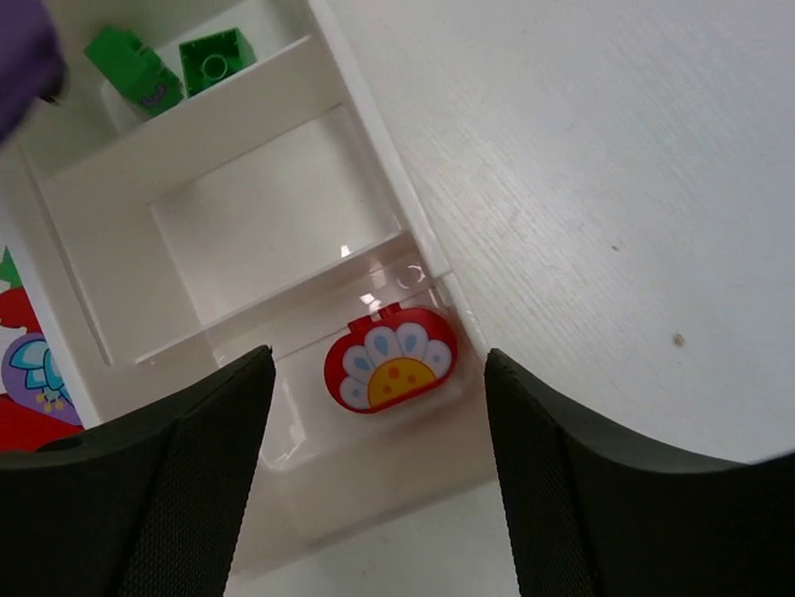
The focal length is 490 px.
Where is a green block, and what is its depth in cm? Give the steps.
Pixel: (221, 55)
Endpoints: (183, 71), (246, 40)
Size in pixels = sqrt((246 - 183)^2 + (71 - 40)^2) = 70 px
Real size: about 3.5 cm
Depth = focal length * real size / size in pixels = 490 * 3.5 / 70 = 24.5 cm
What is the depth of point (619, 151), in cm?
24.4
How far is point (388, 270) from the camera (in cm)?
25.2
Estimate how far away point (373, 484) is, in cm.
19.6
